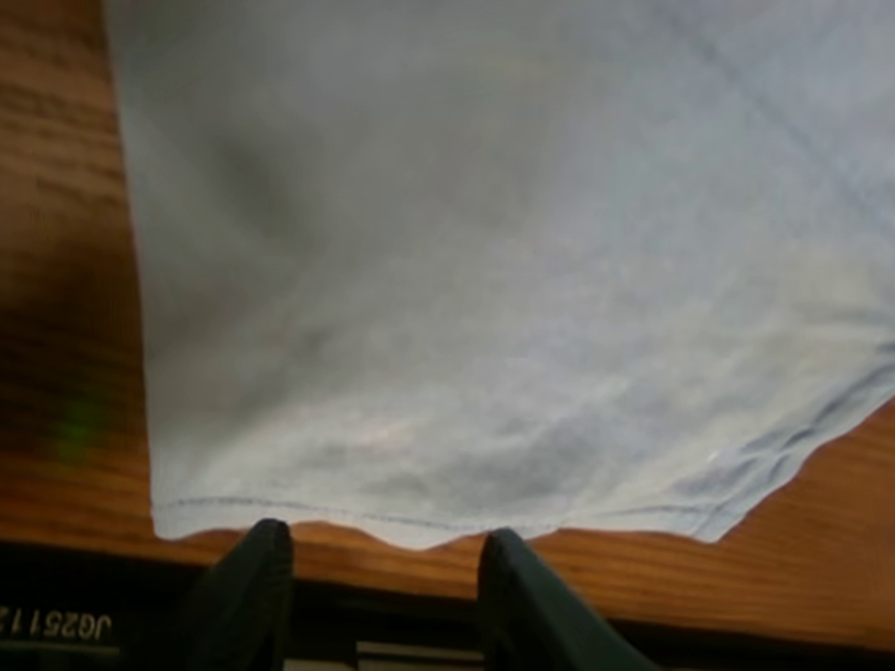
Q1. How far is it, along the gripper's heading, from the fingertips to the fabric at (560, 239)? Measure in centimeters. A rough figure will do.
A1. About 5 centimeters

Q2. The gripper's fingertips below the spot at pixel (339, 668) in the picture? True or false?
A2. False

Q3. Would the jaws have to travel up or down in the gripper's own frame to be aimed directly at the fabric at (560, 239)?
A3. Up

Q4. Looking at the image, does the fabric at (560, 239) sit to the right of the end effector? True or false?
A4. True

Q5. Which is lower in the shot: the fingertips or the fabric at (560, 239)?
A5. The fingertips

